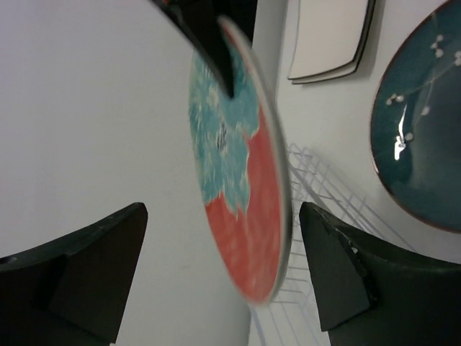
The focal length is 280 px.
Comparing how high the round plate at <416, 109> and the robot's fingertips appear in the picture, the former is higher.
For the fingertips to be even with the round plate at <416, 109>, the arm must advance 16.2 centimetres.
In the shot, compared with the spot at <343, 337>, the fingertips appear higher.
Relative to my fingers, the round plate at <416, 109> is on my right.
